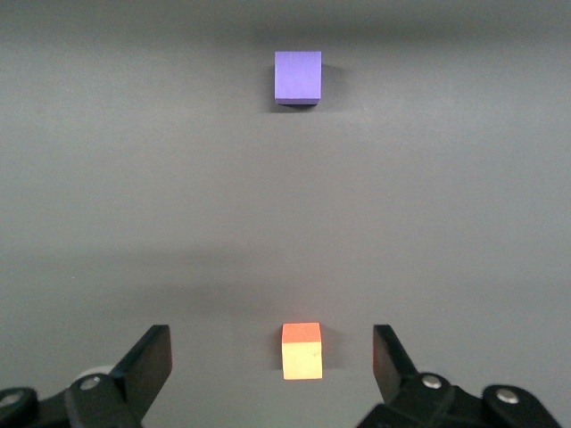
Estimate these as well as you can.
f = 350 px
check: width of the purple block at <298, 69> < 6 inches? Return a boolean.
true
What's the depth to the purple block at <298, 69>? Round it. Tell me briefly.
Somewhere near 18 inches.
